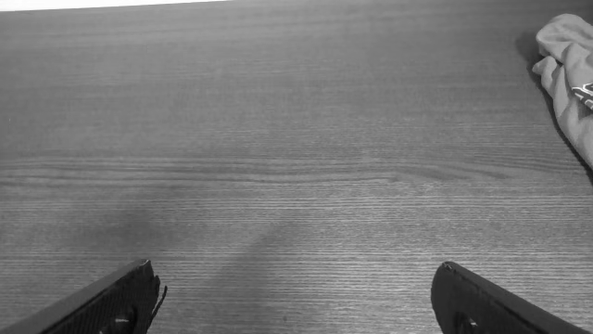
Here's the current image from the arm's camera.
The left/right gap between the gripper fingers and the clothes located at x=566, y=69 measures 30.2 cm right.
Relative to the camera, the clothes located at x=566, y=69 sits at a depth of 33.2 cm.
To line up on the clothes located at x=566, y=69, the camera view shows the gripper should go up.
